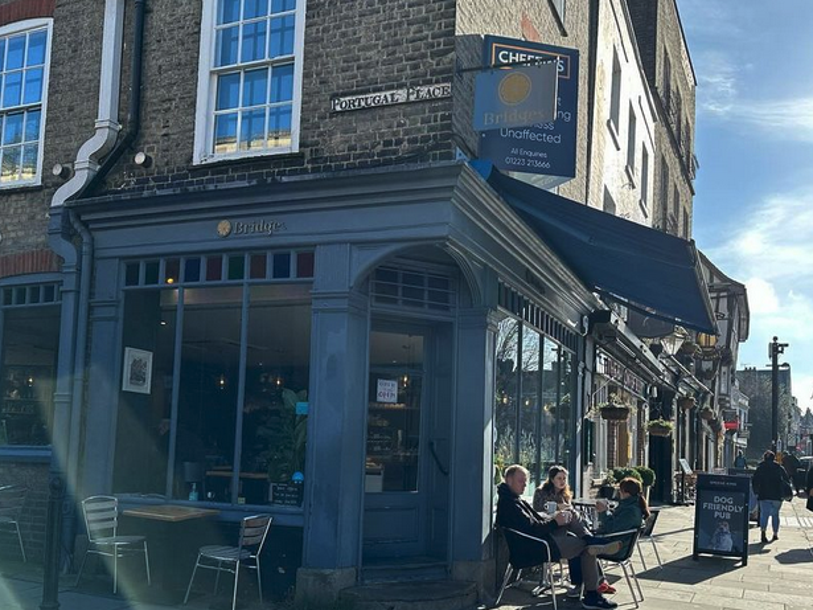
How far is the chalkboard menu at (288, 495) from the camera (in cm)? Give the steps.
Endpoints: (271, 493), (303, 493)
Actual span ≈ 32.7 cm
Span in the image = 303 - 271 = 32 px
Focal length ≈ 830 px
Distance from the camera = focal length · actual span / span in the image = 830 · 32.7 / 32 = 848.2 cm
